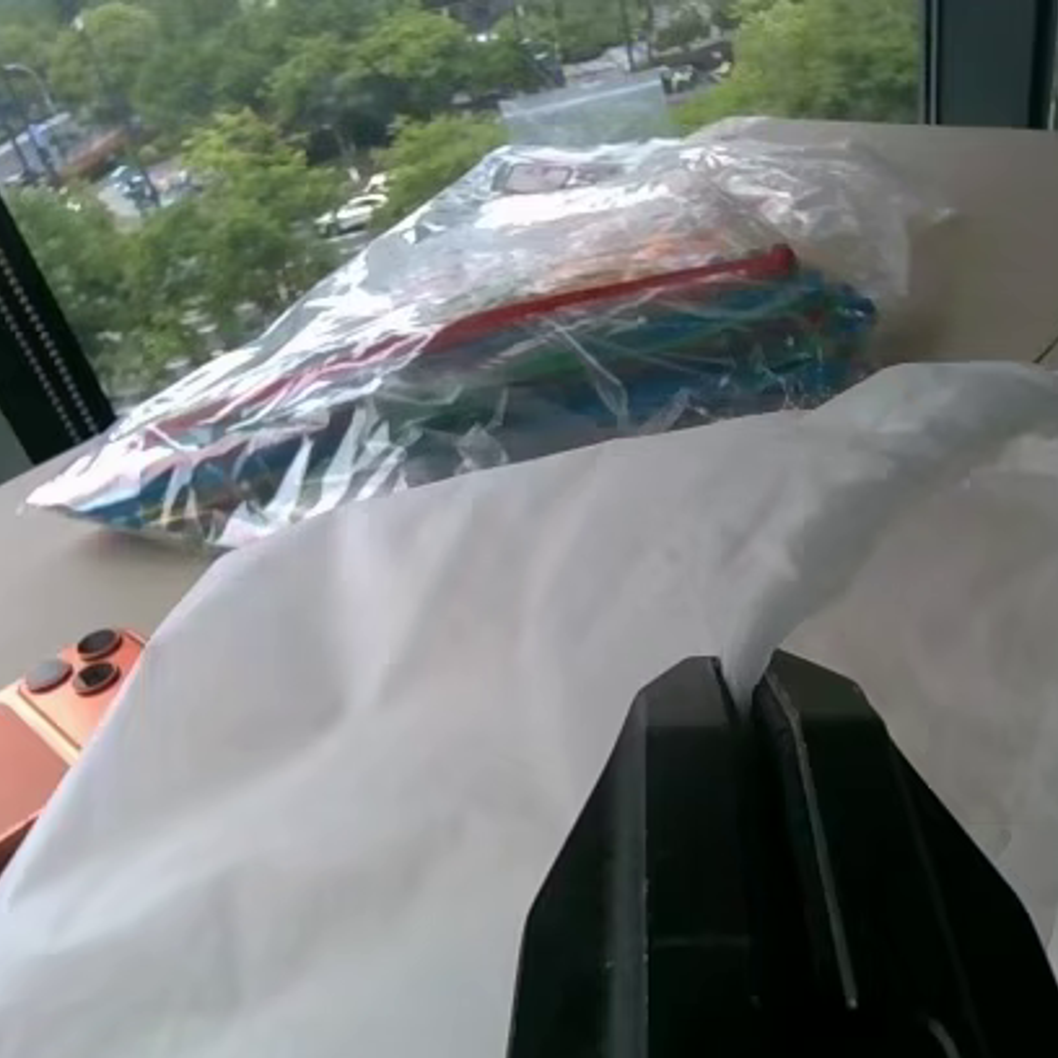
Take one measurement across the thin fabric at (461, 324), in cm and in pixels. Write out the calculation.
Real size ≈ 38.9 cm
Opposite edges: (150, 400), (936, 210)
Size in pixels = √((936 − 150)² + (400 − 210)²) = 809 px
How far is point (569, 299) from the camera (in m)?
0.405
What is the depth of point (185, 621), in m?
0.195
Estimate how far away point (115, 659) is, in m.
0.331
